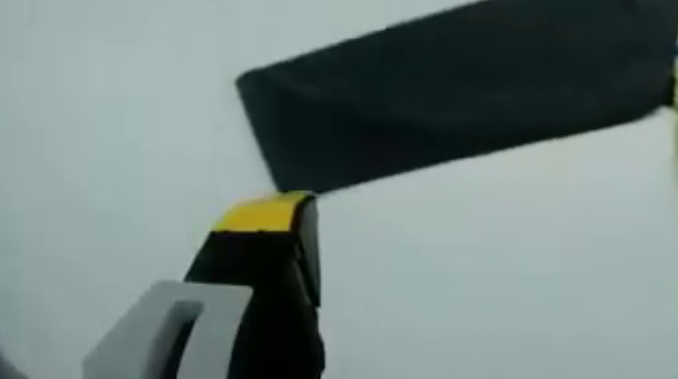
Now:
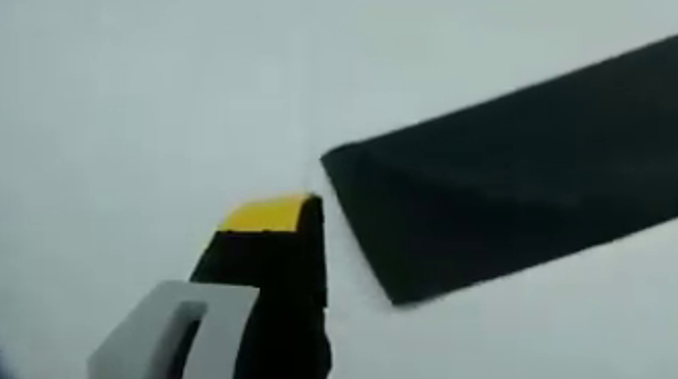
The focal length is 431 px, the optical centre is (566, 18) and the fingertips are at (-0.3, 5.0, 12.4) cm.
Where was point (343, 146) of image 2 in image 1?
[253, 71]
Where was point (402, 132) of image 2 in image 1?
[301, 59]
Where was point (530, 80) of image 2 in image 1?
[415, 14]
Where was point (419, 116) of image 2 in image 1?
[316, 44]
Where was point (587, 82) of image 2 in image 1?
[466, 18]
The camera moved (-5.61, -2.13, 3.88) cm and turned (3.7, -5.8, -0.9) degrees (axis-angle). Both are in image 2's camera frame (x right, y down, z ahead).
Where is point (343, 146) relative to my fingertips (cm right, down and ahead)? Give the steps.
In image 1: (253, 71)
Lens distortion: too large to triangulate
Estimated depth ≈ 19.5 cm
Right of the camera ≈ -11.6 cm
Down from the camera ≈ 6.7 cm
Offset = (right, down, depth) − fingertips = (-11.6, 6.7, 19.5) − (-0.3, 5.0, 12.4) = (-11.3, 1.7, 7.1) cm
Is that point where the fingertips would close? no
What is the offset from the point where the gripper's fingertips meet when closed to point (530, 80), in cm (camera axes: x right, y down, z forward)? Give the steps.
In image 1: (415, 14)
Lens distortion: too large to triangulate
Estimated depth ≈ 26.2 cm
Right of the camera = (x − centre x) × depth / focal length = (530 − 566) × 26.2 / 431 = -2.2 cm
Down from the camera = (y − centre y) × depth / focal length = (80 − 18) × 26.2 / 431 = 3.8 cm
Offset = (right, down, depth) − fingertips = (-2.2, 3.8, 26.2) − (-0.3, 5.0, 12.4) = (-1.9, -1.2, 13.8) cm
Is that point where the fingertips would close? no
